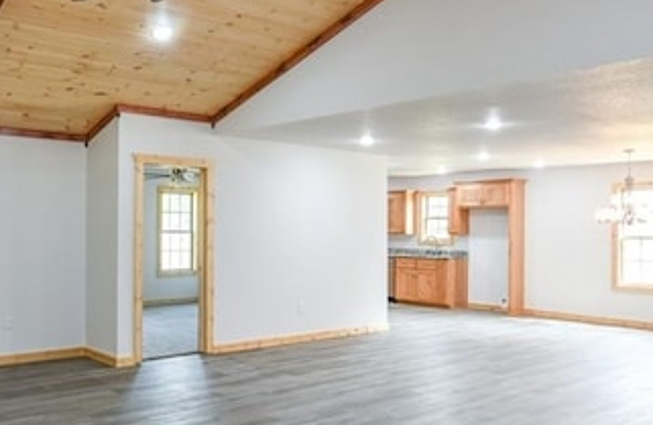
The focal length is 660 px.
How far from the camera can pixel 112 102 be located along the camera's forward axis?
6386mm

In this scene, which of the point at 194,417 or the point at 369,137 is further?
the point at 369,137

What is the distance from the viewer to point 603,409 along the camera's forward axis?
552 centimetres

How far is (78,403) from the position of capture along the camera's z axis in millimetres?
4957

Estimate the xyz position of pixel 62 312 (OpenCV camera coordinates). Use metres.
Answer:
(-2.88, 1.09, 6.79)

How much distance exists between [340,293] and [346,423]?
393 centimetres

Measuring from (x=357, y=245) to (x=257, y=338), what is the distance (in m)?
2.03

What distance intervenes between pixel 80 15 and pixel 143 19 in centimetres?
50

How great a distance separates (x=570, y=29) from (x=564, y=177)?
6.90 metres

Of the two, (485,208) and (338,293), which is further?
(485,208)

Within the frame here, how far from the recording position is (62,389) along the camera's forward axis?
5379 millimetres

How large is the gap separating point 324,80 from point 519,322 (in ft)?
19.7

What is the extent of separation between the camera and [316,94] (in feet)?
20.4

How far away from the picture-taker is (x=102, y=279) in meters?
6.63

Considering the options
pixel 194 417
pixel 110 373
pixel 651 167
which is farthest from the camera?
pixel 651 167

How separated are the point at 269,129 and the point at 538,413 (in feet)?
11.9

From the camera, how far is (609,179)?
35.1 ft

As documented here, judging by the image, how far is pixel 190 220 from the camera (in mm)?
12064

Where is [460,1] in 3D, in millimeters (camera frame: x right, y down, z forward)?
(947, -1555, 5171)

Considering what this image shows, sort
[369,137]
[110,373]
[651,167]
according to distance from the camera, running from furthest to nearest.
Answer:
[651,167]
[369,137]
[110,373]

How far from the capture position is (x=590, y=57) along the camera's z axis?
453 cm

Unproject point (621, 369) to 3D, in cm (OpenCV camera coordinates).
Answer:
(286, 157, 716)
